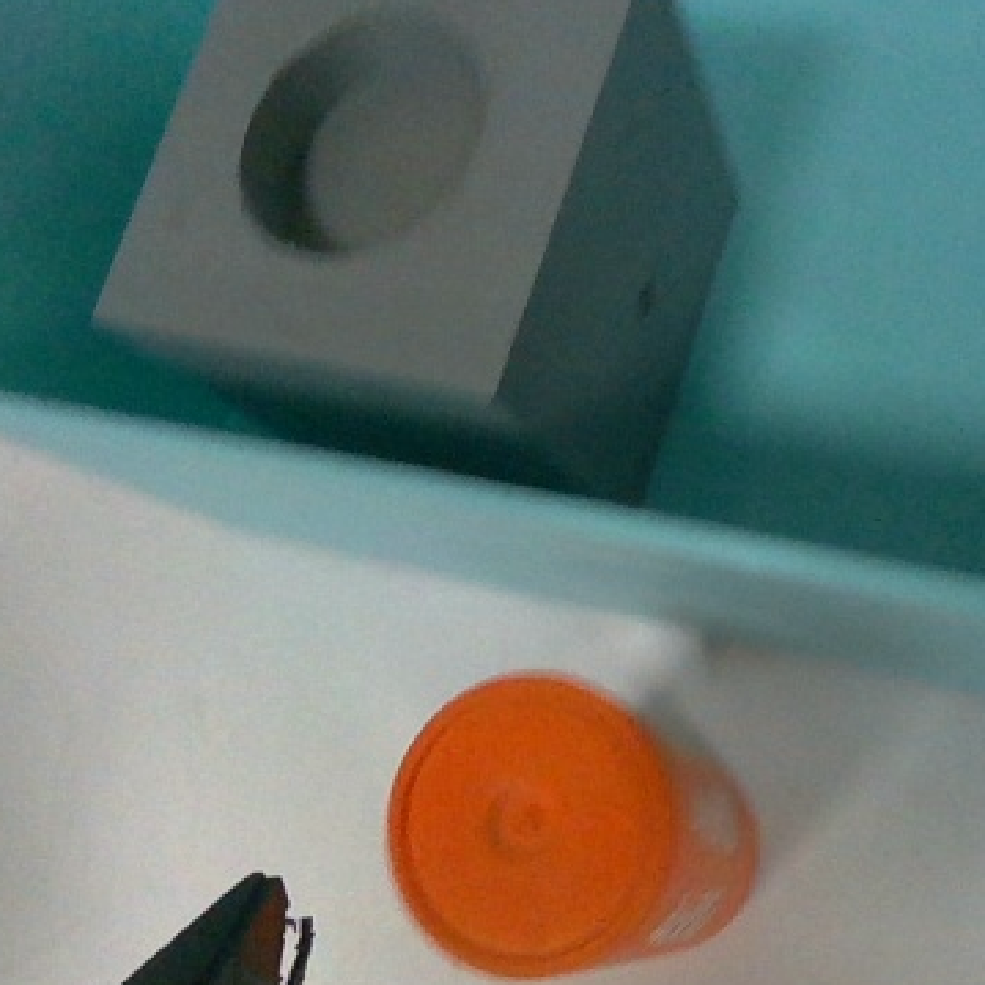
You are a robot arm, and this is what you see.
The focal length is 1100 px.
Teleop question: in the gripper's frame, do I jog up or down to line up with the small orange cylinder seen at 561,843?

Down

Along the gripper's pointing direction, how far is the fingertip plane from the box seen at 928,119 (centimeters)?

21.4 centimeters

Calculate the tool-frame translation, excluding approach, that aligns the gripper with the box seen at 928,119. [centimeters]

Right: 7.1 centimeters / up: 4.7 centimeters

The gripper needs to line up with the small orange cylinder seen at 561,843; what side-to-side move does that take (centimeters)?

Left: 1.3 centimeters

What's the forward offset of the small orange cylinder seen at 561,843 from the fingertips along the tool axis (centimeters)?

5.2 centimeters

